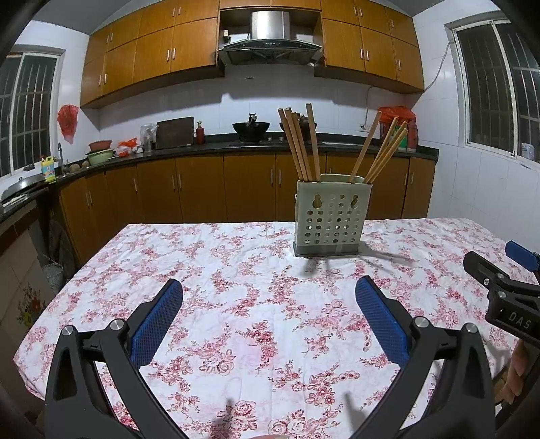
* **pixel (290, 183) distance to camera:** 155.4 centimeters
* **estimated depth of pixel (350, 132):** 193.8 centimeters
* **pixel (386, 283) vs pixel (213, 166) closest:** pixel (386, 283)
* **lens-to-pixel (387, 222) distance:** 53.0 centimeters
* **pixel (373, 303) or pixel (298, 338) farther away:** pixel (298, 338)
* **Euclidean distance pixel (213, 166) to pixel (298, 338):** 144.0 centimeters
